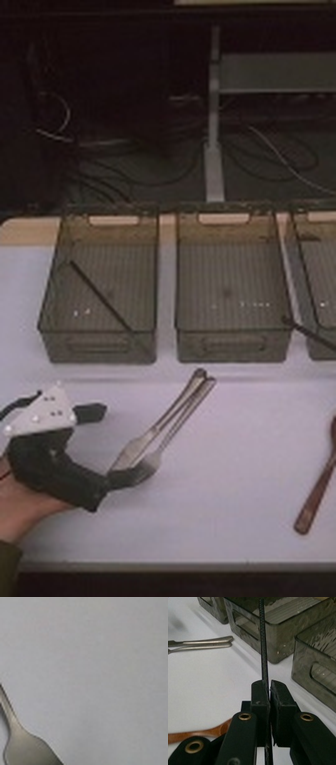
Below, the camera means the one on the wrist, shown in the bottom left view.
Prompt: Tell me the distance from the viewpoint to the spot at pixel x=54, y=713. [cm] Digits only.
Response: 18.2

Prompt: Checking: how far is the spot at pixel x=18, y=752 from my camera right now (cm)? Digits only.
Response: 15.8

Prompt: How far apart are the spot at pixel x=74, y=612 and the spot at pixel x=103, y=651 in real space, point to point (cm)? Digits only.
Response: 3.9

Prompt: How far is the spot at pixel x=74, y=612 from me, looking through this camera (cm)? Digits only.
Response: 24.7

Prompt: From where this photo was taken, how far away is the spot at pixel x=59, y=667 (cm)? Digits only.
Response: 20.6

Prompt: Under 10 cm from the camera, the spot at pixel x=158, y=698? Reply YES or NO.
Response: NO.

